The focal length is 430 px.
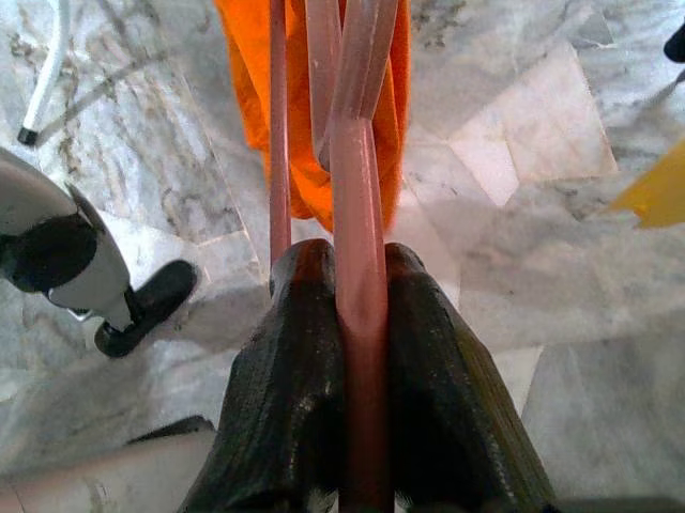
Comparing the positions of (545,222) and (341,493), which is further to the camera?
(545,222)

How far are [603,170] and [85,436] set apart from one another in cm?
103.1

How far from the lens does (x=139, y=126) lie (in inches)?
33.10

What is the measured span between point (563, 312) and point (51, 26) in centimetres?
117.9

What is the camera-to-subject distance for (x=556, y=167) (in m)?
0.852

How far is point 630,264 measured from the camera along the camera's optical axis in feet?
2.604

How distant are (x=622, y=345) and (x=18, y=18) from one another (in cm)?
135.5

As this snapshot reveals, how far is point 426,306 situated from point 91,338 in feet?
2.599

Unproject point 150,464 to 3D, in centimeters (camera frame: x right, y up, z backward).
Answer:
(-10.6, -11.6, -23.8)

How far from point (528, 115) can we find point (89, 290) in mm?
839

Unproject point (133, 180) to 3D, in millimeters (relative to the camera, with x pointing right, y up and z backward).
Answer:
(-389, 135, -806)

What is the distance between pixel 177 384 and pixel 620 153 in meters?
0.932

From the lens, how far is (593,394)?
0.722 meters

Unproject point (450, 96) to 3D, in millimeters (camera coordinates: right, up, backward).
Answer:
(221, 322, -897)

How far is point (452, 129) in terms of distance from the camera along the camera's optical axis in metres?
0.871

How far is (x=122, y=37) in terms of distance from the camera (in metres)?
0.910

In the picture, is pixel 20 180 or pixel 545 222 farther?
pixel 545 222

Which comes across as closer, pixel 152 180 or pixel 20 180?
pixel 20 180

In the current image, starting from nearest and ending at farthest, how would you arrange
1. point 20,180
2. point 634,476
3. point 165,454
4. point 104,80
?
1. point 165,454
2. point 20,180
3. point 634,476
4. point 104,80

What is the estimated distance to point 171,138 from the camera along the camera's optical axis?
2.740ft

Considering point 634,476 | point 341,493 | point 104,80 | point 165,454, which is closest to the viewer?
point 341,493

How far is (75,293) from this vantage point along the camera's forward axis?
1.544 ft

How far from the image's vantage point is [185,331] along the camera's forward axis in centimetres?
72.4
